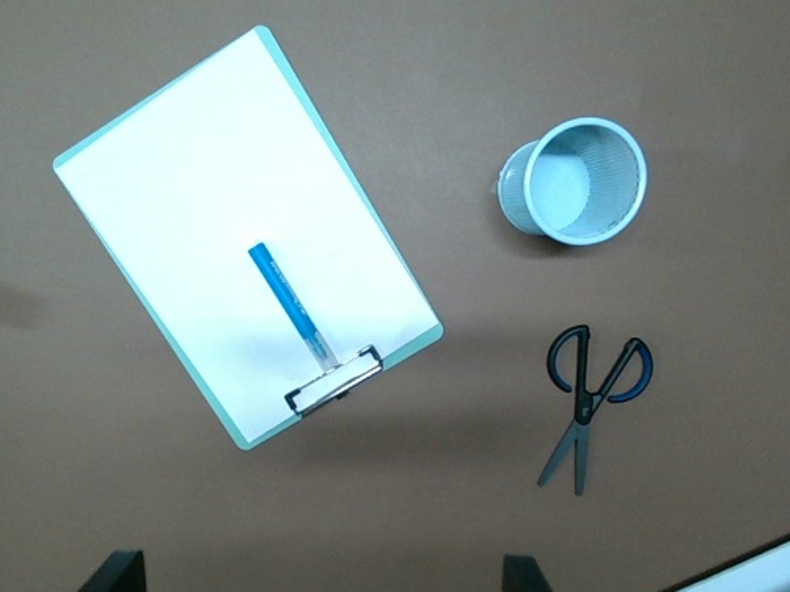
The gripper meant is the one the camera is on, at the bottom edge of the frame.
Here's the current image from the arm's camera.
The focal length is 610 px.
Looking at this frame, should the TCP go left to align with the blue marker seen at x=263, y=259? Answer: Yes
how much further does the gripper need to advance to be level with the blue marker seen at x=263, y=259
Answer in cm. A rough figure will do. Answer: ~38 cm
